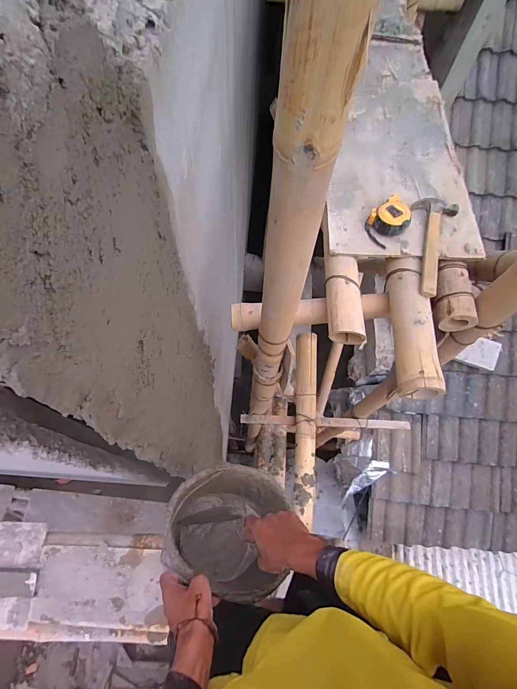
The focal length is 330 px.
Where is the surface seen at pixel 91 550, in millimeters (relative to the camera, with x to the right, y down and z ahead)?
(-595, 733, 1182)

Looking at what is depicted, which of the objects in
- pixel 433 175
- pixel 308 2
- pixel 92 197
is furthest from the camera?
pixel 433 175

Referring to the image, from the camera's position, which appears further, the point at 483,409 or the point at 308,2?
the point at 483,409

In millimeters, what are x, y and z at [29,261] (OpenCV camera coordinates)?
(-147, -53, 212)

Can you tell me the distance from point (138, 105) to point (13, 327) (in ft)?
0.985

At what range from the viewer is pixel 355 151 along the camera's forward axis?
83.9 centimetres

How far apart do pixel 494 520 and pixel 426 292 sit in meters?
2.359

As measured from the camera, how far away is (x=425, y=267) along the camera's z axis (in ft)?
2.245

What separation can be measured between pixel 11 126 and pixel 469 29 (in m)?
2.107

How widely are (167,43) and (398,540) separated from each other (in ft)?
9.193

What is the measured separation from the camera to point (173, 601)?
0.481m

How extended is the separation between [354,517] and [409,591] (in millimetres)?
2293

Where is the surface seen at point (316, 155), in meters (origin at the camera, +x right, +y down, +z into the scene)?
(0.052, -0.168, 0.294)

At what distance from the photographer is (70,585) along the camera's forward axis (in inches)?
44.96

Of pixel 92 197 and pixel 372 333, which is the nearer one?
pixel 92 197

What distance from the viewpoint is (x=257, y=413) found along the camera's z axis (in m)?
1.507

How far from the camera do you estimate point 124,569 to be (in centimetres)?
117.0

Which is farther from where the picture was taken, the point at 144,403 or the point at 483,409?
the point at 483,409

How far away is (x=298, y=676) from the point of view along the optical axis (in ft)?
1.050

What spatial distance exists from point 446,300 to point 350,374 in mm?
1789

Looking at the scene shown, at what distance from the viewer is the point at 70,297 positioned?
0.265 metres

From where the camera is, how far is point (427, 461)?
2210 mm

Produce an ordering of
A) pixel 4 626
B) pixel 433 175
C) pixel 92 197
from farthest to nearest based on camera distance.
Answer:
pixel 4 626, pixel 433 175, pixel 92 197
